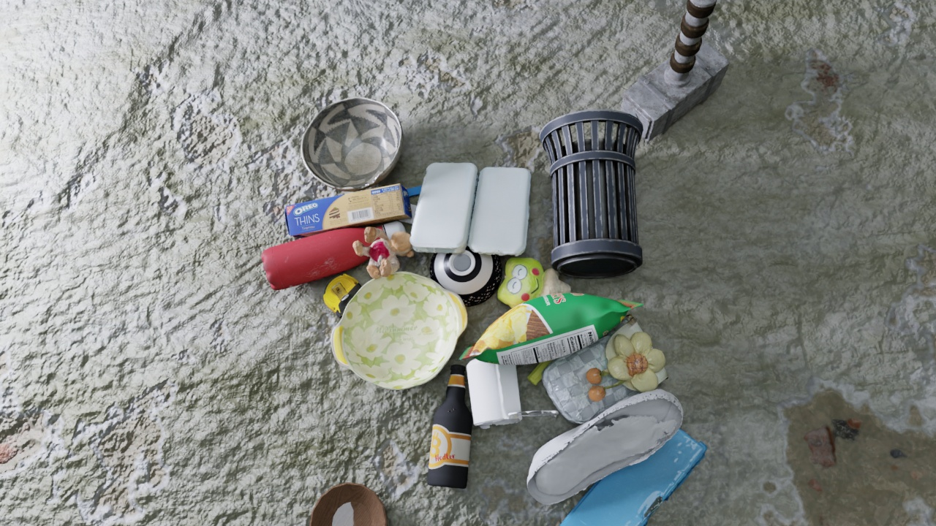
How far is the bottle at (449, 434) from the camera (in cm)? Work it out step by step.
Endpoints: (457, 364), (446, 486)
True size: about 18.7 cm
Size in the image = sqrt((457 - 446)^2 + (486 - 364)^2) = 122 px
Focal length: about 670 px
Distance = focal length * true size / size in the image = 670 * 18.7 / 122 = 102.7 cm
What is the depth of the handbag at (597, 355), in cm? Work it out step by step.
Endpoints: (545, 389), (644, 334)
True size: about 16.7 cm
Size in the image = sqrt((644 - 545)^2 + (389 - 334)^2) = 113 px
Distance = focal length * true size / size in the image = 670 * 16.7 / 113 = 99.0 cm
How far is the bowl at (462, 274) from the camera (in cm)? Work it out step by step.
Endpoints: (430, 275), (503, 275)
True size: about 11.9 cm
Size in the image = 503 - 430 = 73 px
Distance = focal length * true size / size in the image = 670 * 11.9 / 73 = 109.2 cm
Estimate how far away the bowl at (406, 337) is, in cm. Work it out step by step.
Endpoints: (430, 278), (367, 381)
True size: about 19.4 cm
Size in the image = sqrt((430 - 367)^2 + (381 - 278)^2) = 121 px
Distance = focal length * true size / size in the image = 670 * 19.4 / 121 = 107.4 cm
